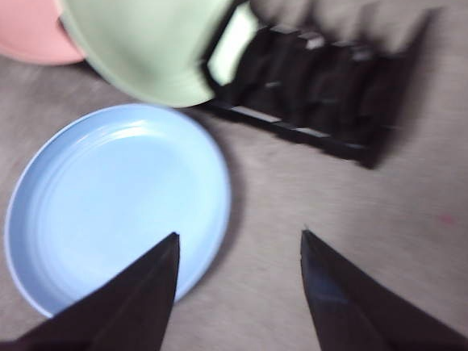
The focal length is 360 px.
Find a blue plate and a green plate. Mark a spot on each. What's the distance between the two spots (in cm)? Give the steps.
Blue plate: pixel (133, 173), depth ≈ 35.2 cm
Green plate: pixel (143, 20), depth ≈ 32.9 cm
Offset across the image ≈ 14.0 cm
Depth offset = 35.2 − 32.9 = 2.3 cm
Total distance = √(offset across the image² + depth offset²) = √(14.0² + 2.3²) = 14.2 cm
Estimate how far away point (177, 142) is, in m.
0.355
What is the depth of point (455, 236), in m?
0.299
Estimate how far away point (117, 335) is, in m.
0.075
